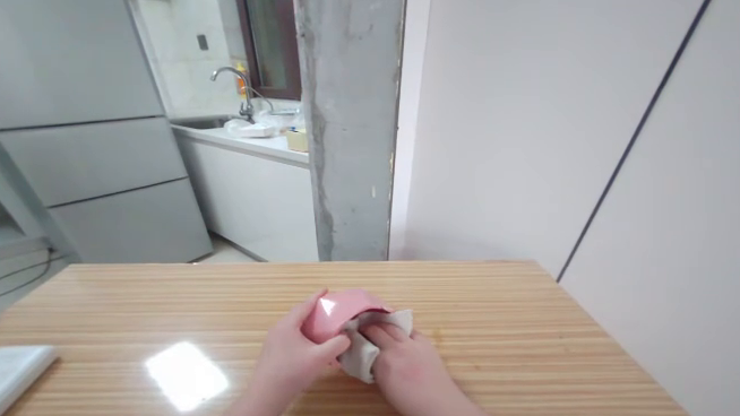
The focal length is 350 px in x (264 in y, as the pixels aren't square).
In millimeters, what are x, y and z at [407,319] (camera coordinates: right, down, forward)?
(42, 167, 381)

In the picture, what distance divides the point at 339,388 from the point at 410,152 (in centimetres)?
59.1

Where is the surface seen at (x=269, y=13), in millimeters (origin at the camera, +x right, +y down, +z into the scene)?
(-501, -1248, 1833)

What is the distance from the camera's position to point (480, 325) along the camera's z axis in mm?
480

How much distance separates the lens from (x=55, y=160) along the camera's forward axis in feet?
4.087

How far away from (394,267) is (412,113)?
15.64 inches

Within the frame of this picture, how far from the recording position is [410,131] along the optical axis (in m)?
0.742

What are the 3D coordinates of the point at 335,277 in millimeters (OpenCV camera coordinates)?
(-61, 164, 599)

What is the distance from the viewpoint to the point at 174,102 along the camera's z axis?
2367 mm

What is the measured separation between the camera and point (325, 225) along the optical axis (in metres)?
0.984

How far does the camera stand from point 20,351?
0.378m

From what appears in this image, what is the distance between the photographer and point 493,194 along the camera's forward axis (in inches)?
31.03

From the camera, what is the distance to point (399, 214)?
2.777ft

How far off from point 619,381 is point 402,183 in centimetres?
57.4

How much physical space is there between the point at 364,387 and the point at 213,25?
93.70 inches

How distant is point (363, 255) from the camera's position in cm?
92.4
